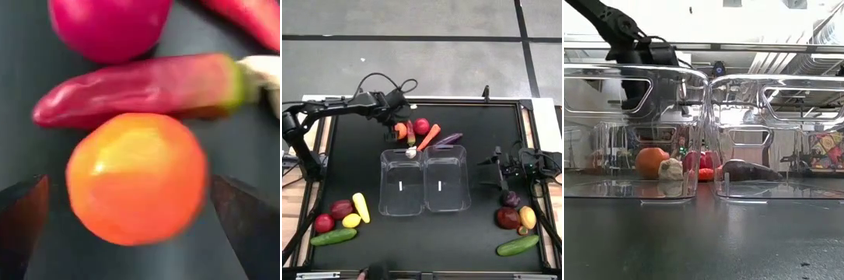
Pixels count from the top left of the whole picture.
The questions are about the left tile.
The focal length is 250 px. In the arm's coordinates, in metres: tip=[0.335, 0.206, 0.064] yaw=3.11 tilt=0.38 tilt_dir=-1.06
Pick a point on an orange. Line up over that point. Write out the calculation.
Orange: at (136, 179)
Spot straight below the gripper: (133, 186)
Offset right in the image: about 0.002 m
Offset up in the image: about 0.003 m
Image right, in the arm's axes = (cos(yaw), sin(yaw)) = (cos(3.11), sin(3.11)) = (-1.000, 0.032)
Image up, in the arm's axes = (-sin(yaw), cos(yaw)) = (-0.032, -1.000)
Move = offset right * image right + offset up * image up = 0.002 * (-1.000, 0.032) + 0.003 * (-0.032, -1.000) = (-0.002, -0.003) m
New position = tip + move = (0.335, 0.206) + (-0.002, -0.003) = (0.333, 0.203) m
Length of the move = sqrt((-0.002)^2 + (-0.003)^2) = 0.004 m
Lined up before moving (within 0.02 m)? 0.004 < 0.02, so yes
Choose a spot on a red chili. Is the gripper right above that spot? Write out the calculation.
Red chili: at (140, 89)
Spot straight below the gripper: (133, 186)
Offset right in the image: about 0.000 m
Offset up in the image: about 0.048 m
Image right, in the arm's axes = (cos(yaw), sin(yaw)) = (cos(3.11), sin(3.11)) = (-1.000, 0.032)
Image up, in the arm's axes = (-sin(yaw), cos(yaw)) = (-0.032, -1.000)
Move = offset right * image right + offset up * image up = 0.000 * (-1.000, 0.032) + 0.048 * (-0.032, -1.000) = (-0.002, -0.048) m
New position = tip + move = (0.335, 0.206) + (-0.002, -0.048) = (0.333, 0.158) m
Length of the move = sqrt((-0.002)^2 + (-0.048)^2) = 0.048 m
Lined up (within 0.02 m)? 0.048 >= 0.02, so no
